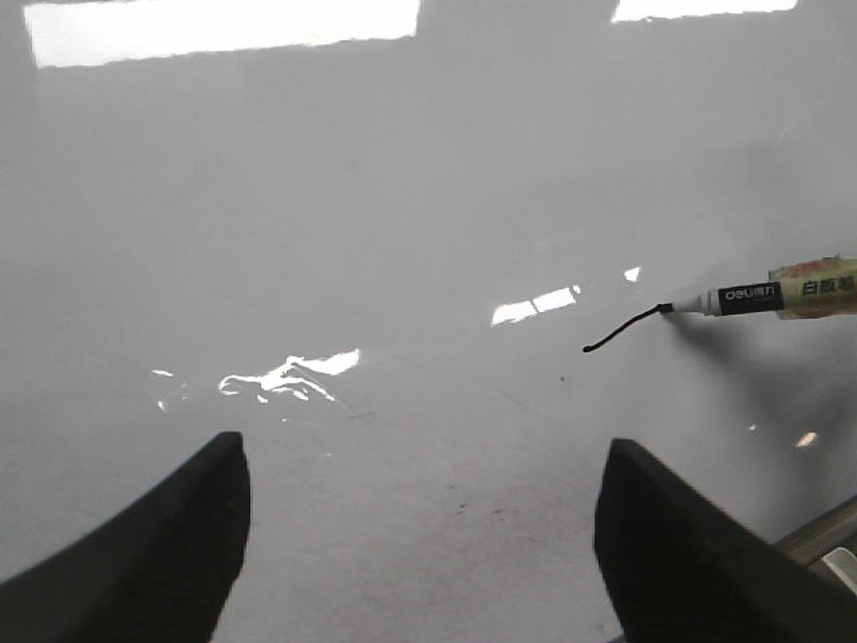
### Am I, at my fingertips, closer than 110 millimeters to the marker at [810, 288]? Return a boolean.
False

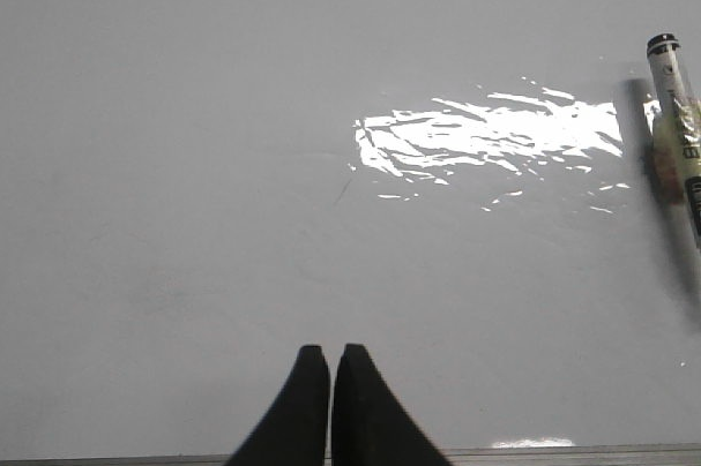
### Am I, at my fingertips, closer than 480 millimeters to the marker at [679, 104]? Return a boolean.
True

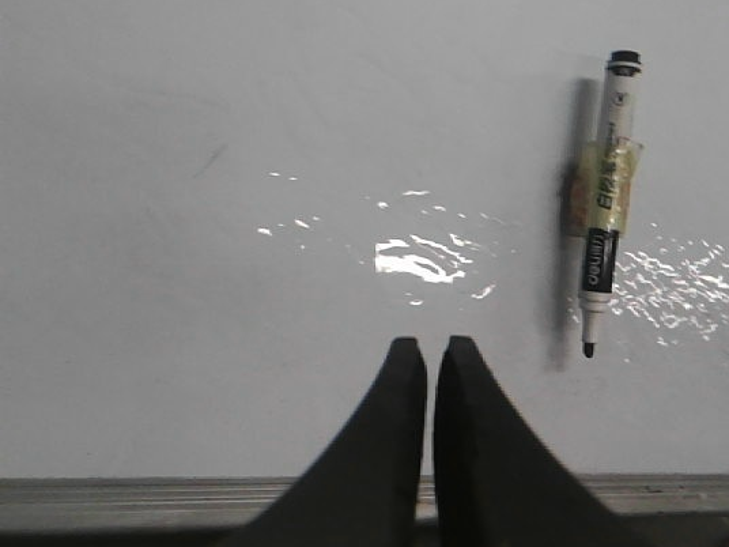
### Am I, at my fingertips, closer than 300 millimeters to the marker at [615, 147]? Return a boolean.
True

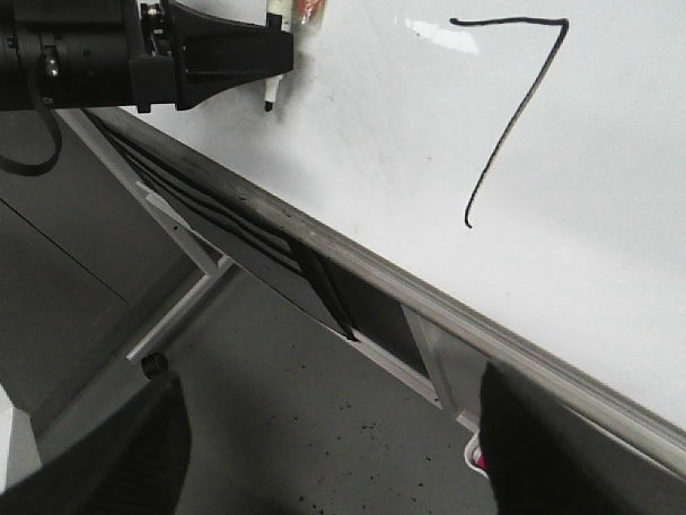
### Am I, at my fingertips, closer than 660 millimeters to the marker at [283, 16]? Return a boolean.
True

